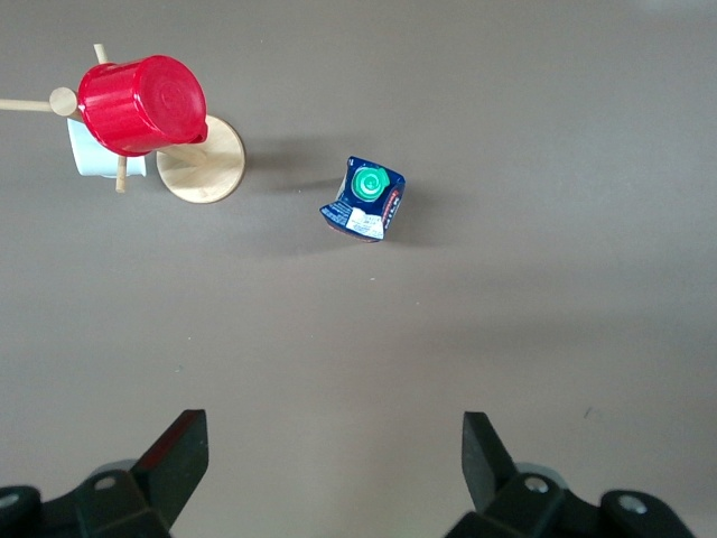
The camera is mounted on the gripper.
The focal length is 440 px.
How far does the wooden mug tree lie from the point of view of this shot? [cm] 60.4 centimetres
How far off is the red cup from whoever took this picture? [cm] 33.4 centimetres
The red cup width? [cm] 10.0 centimetres
From the red cup @ (141, 103), how far is the wooden mug tree @ (203, 173)? [cm] 27.5 centimetres
